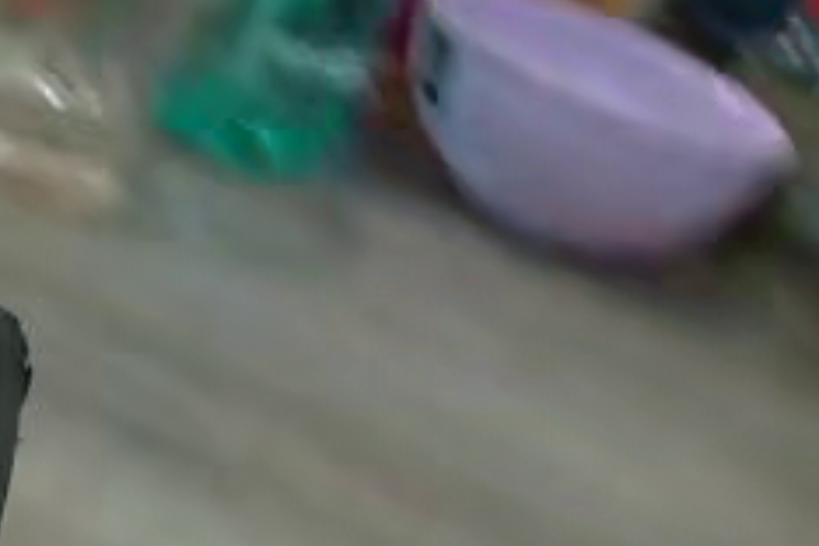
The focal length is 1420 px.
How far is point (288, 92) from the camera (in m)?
0.448
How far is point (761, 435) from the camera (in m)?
0.419
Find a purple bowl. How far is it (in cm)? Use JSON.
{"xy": [593, 138], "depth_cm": 45.4}
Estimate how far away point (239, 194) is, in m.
0.440
